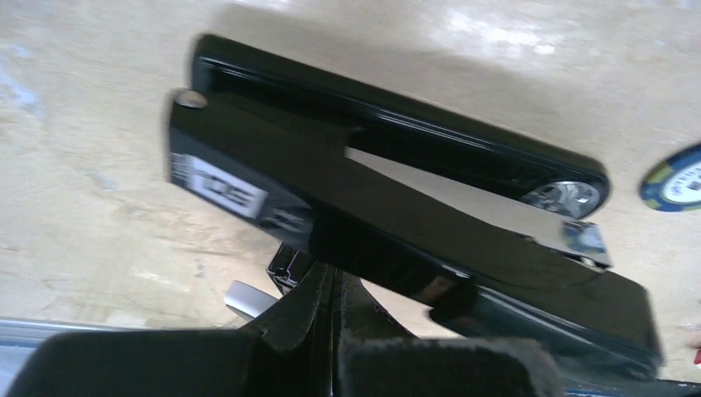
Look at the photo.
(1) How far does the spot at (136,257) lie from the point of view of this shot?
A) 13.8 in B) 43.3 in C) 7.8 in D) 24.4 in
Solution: C
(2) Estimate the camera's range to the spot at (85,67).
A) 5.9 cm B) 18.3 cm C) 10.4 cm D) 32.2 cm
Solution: C
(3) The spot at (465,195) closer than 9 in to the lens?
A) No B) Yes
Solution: B
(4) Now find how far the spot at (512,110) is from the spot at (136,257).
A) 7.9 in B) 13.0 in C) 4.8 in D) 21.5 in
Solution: A
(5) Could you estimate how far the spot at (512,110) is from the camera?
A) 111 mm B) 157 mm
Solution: A
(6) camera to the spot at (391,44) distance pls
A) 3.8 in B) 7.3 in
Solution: A
